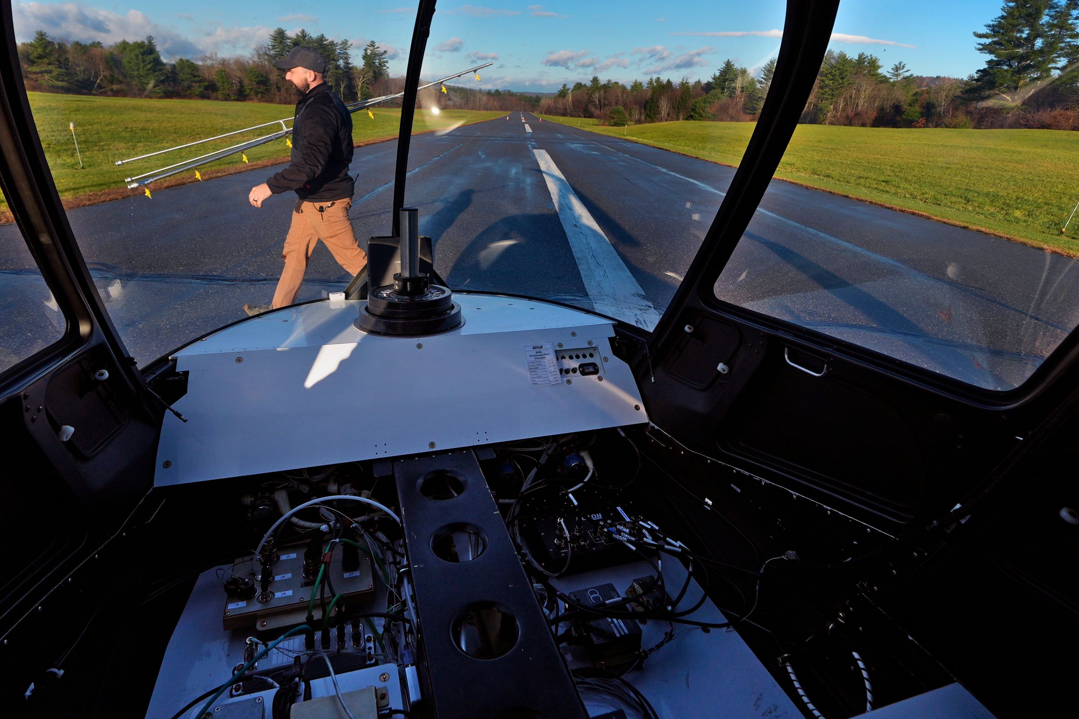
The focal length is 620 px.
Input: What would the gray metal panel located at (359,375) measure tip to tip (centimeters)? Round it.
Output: 80 centimetres
